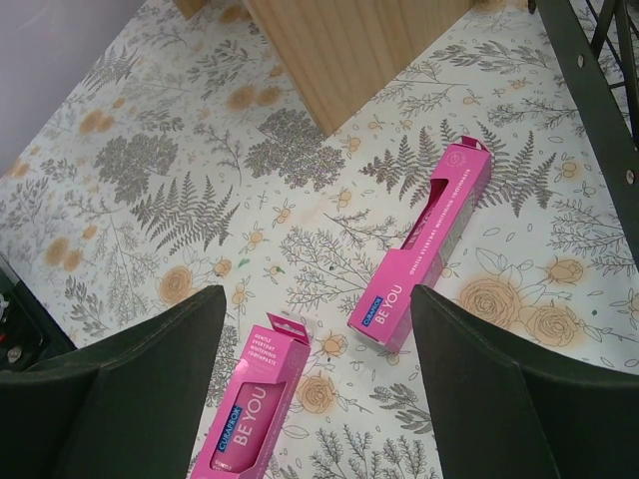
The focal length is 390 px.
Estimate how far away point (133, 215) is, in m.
0.46
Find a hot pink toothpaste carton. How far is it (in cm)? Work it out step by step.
Location: (460, 177)
Edges: (372, 339), (479, 142)
Size in the image = sqrt((479 - 372)^2 + (339 - 142)^2) = 224 px
Physical size ≈ 16.7 cm
Distance from the camera = focal length * physical size / size in the image = 390 * 16.7 / 224 = 29.1 cm
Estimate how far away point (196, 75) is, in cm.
53.3
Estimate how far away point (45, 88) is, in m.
0.67
